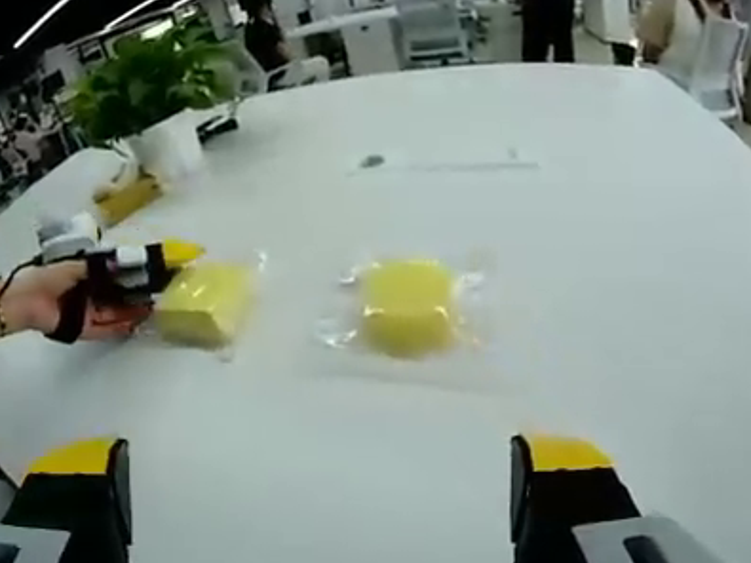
[INFO] the potted plant depth (from camera): 669 millimeters
[INFO] object width the yellow silicone block at <407, 293>: 70 millimeters
